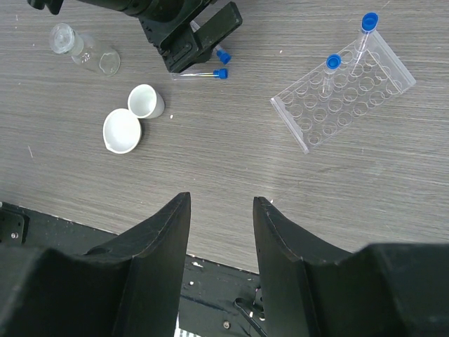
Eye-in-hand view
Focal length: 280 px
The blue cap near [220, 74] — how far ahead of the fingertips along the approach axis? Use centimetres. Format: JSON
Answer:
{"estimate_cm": 25}
